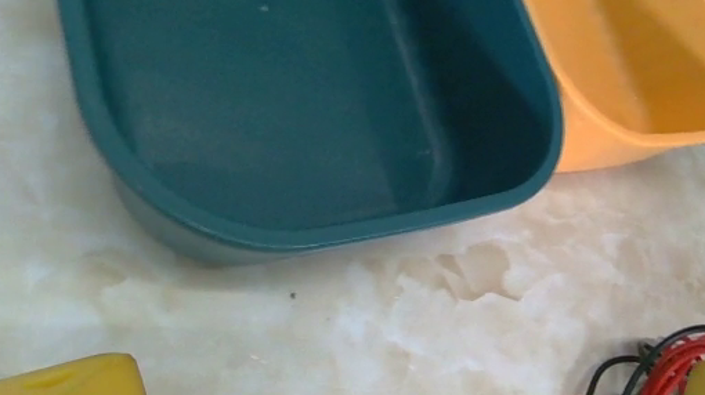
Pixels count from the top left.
Suppose you stand behind the camera facing the same way. Which shoulder, right or left, is the orange tray at <644, 61> farther from? Return JSON. Answer: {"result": "left"}
To move the orange tray at <644, 61> to the centre of the picture, should it be slid left or right? Return JSON. Answer: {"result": "left"}
